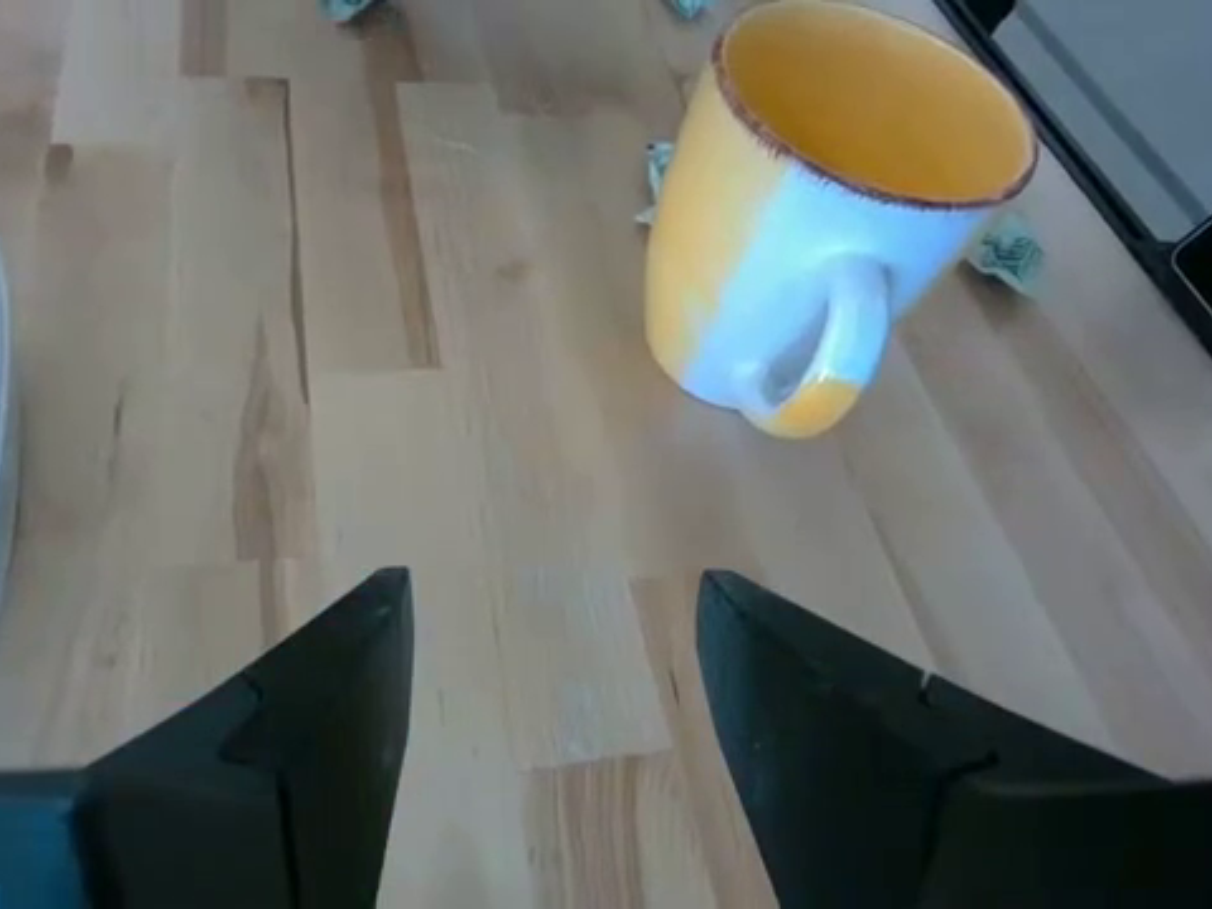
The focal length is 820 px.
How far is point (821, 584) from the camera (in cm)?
24.9
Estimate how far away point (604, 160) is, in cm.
34.0
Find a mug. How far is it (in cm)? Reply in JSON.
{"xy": [819, 215], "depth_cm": 19.3}
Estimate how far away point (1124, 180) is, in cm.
39.6
